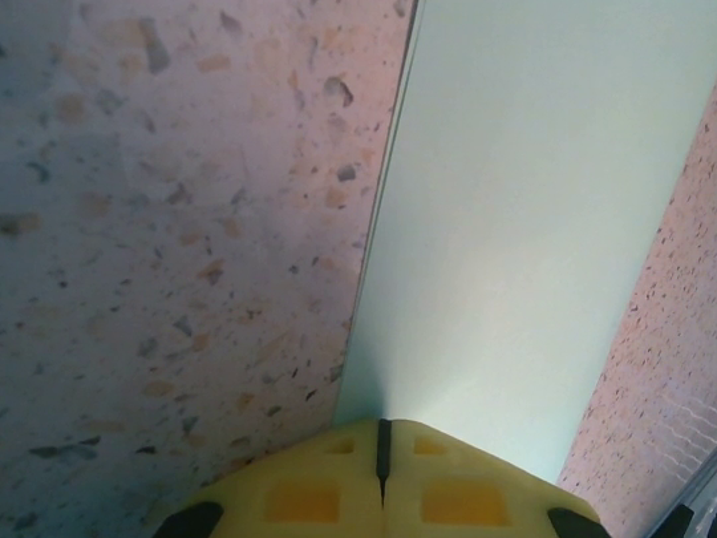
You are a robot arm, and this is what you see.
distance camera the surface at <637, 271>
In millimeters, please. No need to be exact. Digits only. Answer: 147
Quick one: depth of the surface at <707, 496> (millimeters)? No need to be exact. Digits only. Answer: 448
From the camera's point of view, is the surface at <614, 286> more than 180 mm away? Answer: nope
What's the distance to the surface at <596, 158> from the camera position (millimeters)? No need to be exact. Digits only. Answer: 106
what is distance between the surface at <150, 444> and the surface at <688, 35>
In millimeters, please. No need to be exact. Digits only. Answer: 132
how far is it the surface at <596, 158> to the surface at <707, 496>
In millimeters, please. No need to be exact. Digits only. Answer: 484
